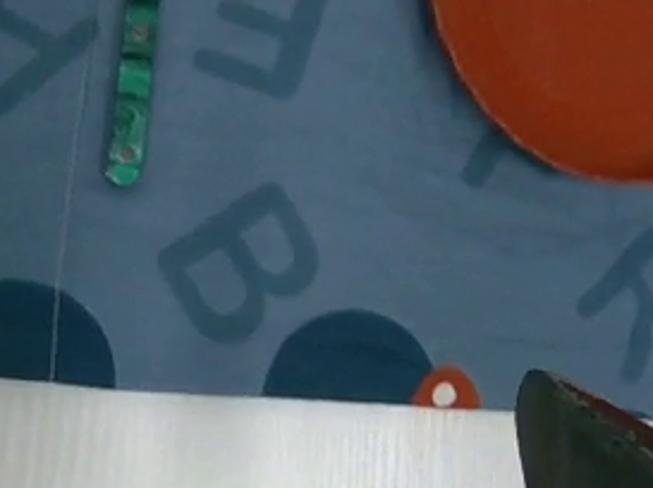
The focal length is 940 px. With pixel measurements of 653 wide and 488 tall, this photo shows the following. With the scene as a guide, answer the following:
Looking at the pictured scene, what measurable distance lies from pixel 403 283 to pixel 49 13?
16.8cm

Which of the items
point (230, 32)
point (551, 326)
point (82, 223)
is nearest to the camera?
point (82, 223)

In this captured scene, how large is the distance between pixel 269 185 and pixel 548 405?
0.229 m

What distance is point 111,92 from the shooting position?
341 mm

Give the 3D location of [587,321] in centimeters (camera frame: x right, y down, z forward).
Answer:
(10.7, 3.2, 39.6)

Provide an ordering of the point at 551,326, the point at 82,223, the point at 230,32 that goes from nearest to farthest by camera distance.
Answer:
the point at 82,223 → the point at 230,32 → the point at 551,326

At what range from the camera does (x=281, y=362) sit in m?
0.351

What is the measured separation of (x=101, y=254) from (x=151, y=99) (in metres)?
0.061

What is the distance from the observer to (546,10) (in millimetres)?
405

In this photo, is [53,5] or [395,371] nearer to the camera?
[53,5]

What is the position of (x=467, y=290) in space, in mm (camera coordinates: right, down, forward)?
(55, 19, 379)

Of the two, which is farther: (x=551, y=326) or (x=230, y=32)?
(x=551, y=326)

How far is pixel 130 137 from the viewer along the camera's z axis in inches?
13.32

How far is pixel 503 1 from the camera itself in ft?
1.307

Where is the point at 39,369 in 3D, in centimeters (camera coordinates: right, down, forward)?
(-10.1, 4.4, 32.1)

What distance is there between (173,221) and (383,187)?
8.5 cm

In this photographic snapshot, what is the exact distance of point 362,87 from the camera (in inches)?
14.72

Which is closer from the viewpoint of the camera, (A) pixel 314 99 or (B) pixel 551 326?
(A) pixel 314 99

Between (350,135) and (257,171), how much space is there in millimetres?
41

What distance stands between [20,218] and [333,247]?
0.386 feet

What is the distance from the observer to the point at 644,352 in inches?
15.91

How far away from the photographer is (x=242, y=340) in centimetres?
34.7

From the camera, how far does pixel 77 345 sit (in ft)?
1.073
